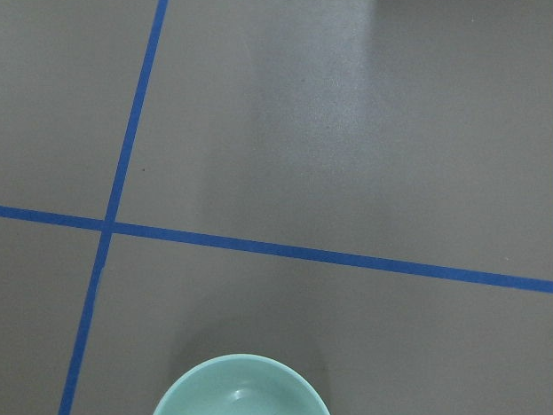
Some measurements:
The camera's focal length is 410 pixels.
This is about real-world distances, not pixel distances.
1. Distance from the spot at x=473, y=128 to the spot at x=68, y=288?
396 mm
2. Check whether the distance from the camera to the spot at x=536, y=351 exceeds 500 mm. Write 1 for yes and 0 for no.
0
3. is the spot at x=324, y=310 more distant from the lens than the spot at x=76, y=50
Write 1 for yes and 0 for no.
0
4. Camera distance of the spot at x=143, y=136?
392 mm
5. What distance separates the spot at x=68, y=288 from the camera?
367 mm
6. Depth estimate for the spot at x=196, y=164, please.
384 mm
